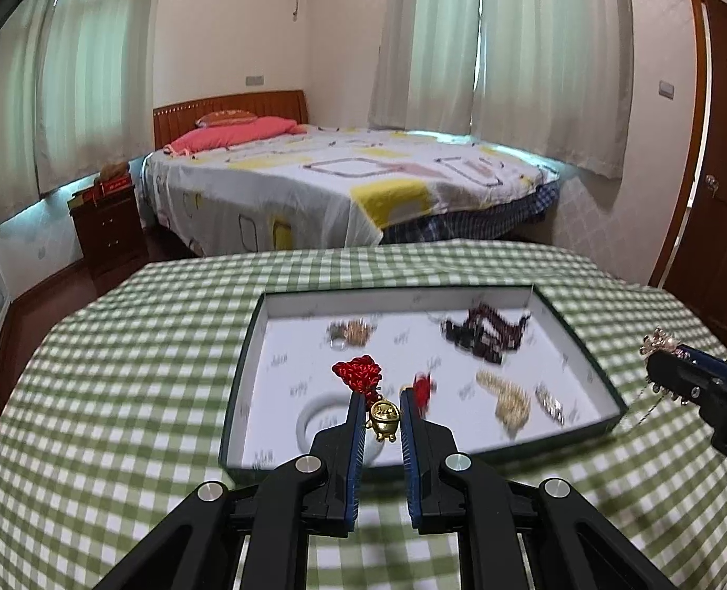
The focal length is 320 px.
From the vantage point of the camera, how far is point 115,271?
1.586 m

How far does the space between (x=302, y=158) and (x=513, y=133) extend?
121.2 centimetres

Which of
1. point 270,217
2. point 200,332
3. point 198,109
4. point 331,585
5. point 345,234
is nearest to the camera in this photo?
point 331,585

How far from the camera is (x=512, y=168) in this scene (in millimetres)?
1267

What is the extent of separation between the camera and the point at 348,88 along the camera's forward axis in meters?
2.192

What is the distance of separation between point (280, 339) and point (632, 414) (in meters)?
0.385

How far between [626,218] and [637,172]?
0.270m

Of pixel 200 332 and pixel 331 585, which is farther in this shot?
pixel 200 332

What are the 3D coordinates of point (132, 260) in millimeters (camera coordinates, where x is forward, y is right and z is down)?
(1687, -1502, -254)

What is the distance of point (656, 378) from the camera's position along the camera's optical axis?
0.390 feet

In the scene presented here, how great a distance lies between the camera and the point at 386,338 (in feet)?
1.093

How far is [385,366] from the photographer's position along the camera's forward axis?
0.298 metres

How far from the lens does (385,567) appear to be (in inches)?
5.74

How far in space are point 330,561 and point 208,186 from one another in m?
1.123

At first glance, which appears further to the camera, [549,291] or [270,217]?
[270,217]

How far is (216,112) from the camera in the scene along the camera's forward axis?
1.845m

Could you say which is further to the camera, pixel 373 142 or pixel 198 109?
pixel 198 109

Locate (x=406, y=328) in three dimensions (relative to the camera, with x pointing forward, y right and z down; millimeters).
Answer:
(346, 46, 36)

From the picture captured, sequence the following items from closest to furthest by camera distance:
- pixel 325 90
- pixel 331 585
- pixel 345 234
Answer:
pixel 331 585 → pixel 345 234 → pixel 325 90

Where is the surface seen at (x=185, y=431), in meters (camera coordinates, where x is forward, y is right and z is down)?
(0.229, -0.156, 0.113)

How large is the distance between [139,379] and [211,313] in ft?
0.415

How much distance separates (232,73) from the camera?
198.1 centimetres

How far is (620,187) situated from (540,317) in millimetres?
1539
